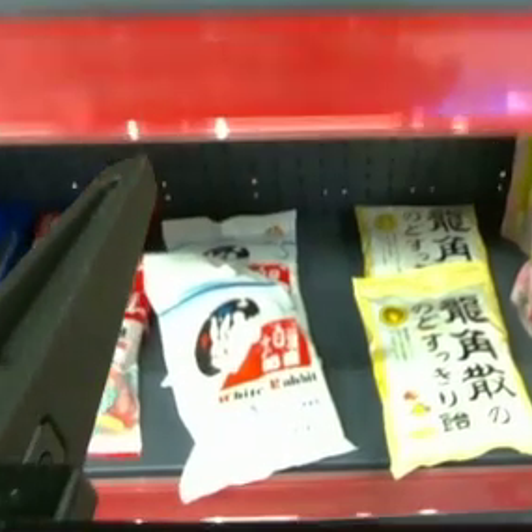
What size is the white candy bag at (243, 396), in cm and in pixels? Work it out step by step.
Actual span ≈ 19.4 cm
Edges: (199, 254), (268, 477)
Apparent span = √((268 − 199)² + (477 − 254)²) = 233 px
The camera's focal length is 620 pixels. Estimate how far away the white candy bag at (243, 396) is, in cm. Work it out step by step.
Depth = focal length × actual span ÷ apparent span = 620 × 19.4 ÷ 233 = 51.6 cm
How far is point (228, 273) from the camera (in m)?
0.54
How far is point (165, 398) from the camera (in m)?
0.53
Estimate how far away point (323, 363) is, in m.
0.56
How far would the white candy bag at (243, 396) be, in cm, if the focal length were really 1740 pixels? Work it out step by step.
Depth = focal length × actual span ÷ apparent span = 1740 × 19.4 ÷ 233 = 144.9 cm
